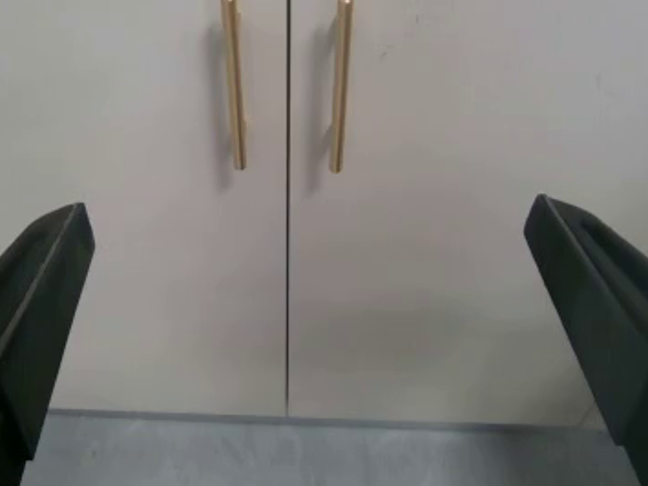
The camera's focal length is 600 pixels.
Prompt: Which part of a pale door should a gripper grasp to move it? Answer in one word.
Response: Handle

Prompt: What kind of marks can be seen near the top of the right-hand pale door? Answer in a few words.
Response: Small faint scuffs

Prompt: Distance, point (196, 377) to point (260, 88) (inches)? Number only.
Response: 16.2

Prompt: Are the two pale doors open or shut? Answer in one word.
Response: Shut

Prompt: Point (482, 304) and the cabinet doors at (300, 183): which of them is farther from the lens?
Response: point (482, 304)

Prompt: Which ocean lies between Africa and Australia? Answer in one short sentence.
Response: The Indian Ocean lies between Africa and Australia.

